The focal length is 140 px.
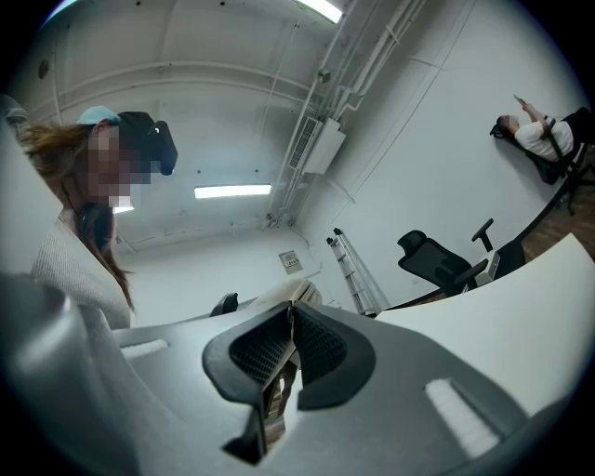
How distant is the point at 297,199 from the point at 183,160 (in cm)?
236.8

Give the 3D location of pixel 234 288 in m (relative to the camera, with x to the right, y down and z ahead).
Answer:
(-1.115, 1.023, 2.342)

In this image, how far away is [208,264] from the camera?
7.897 feet

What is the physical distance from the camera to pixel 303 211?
342.4cm

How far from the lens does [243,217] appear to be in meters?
3.041

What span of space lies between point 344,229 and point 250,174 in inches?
79.44

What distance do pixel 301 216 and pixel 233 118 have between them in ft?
8.198

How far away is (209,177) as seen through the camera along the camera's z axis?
6.763 ft

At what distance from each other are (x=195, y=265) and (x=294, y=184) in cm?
248.6

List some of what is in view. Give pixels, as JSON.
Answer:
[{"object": "office chair", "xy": [437, 260]}]

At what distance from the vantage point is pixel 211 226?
2784mm

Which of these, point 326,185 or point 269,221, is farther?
point 269,221

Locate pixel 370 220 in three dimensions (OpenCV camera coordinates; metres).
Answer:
(1.191, -0.188, 2.090)

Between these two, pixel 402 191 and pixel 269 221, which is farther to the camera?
pixel 269 221

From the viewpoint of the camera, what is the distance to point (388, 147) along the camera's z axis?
63.02 inches

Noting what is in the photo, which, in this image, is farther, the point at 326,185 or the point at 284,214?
the point at 284,214

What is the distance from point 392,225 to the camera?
1.804 m

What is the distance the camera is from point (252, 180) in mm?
2545
